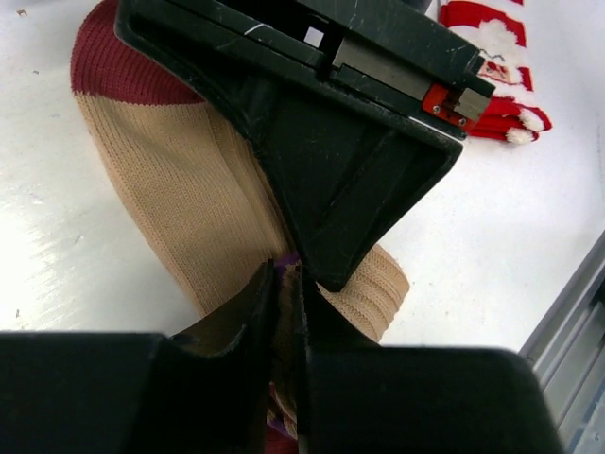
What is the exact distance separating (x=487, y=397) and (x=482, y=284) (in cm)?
23.0

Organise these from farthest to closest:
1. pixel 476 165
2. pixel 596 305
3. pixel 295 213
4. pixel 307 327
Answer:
pixel 596 305, pixel 476 165, pixel 295 213, pixel 307 327

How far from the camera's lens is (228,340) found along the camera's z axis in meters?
0.075

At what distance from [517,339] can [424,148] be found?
0.196 meters

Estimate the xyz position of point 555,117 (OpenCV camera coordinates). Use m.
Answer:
(0.211, -0.092, 0.303)

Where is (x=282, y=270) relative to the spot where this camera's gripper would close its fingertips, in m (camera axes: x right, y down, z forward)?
(-0.001, -0.002, -0.013)

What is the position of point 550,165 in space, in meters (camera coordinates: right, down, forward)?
(0.198, -0.050, 0.291)

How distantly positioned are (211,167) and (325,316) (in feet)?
0.301

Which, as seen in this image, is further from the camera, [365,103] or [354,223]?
[354,223]

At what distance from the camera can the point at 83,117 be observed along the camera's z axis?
0.143 m

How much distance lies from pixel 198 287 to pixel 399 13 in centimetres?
11.6

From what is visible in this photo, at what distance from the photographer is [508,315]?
245 millimetres

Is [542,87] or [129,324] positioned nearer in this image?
[129,324]

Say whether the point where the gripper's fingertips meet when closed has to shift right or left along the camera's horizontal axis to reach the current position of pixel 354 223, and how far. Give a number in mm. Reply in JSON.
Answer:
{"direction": "right", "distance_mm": 25}

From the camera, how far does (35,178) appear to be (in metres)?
0.133

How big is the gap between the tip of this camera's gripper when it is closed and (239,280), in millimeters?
22

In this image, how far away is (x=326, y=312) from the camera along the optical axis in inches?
3.78

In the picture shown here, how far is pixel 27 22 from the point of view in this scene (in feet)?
0.454

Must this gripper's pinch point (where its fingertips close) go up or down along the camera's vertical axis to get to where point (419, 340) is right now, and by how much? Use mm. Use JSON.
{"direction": "down", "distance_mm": 45}

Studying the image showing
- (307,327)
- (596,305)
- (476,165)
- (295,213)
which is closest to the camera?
(307,327)

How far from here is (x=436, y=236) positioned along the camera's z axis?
223 mm

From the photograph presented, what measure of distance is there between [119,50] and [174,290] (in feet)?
0.308

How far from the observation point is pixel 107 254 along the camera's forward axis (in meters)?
0.141

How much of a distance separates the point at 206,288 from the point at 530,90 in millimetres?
273

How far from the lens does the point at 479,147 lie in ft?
0.828

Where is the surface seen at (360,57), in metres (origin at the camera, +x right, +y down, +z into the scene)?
(0.015, -0.044, 0.094)
